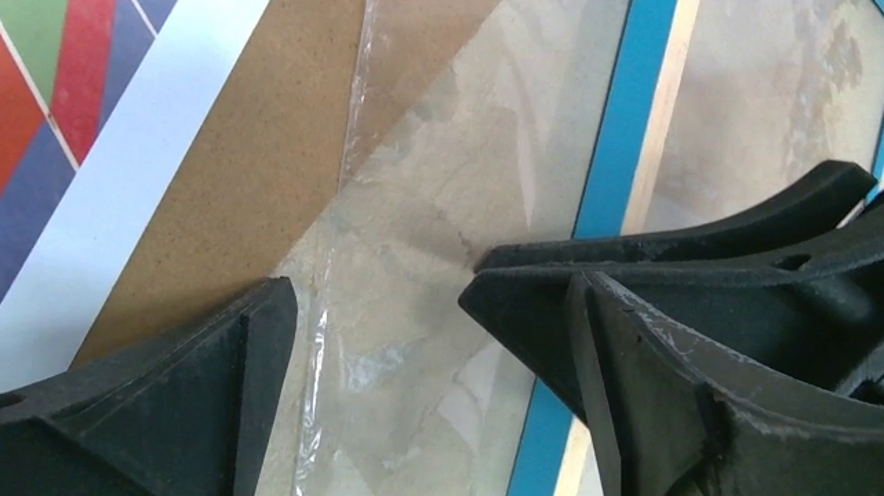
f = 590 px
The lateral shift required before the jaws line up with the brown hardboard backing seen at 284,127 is four centimetres left.
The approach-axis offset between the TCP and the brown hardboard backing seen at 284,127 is three centimetres.
